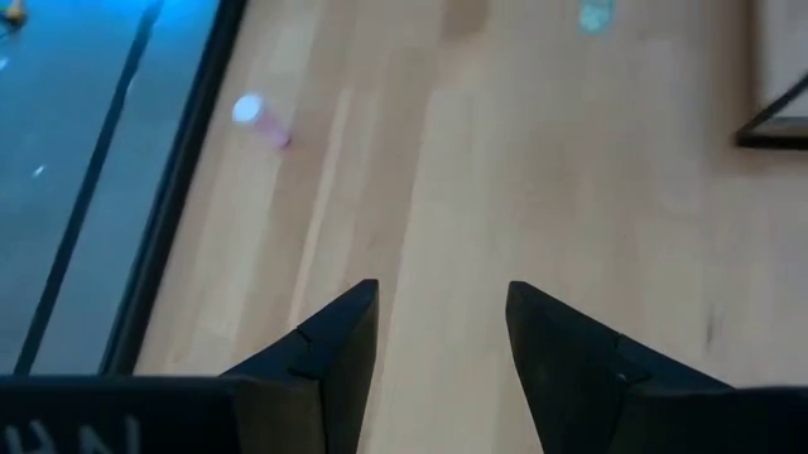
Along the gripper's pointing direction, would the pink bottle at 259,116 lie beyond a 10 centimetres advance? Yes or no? Yes
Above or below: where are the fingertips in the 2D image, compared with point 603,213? Below
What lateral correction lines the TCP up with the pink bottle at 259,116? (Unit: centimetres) Left 14.4 centimetres
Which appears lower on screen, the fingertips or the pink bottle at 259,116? The fingertips
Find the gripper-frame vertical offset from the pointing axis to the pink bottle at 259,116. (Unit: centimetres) Up 2.7 centimetres
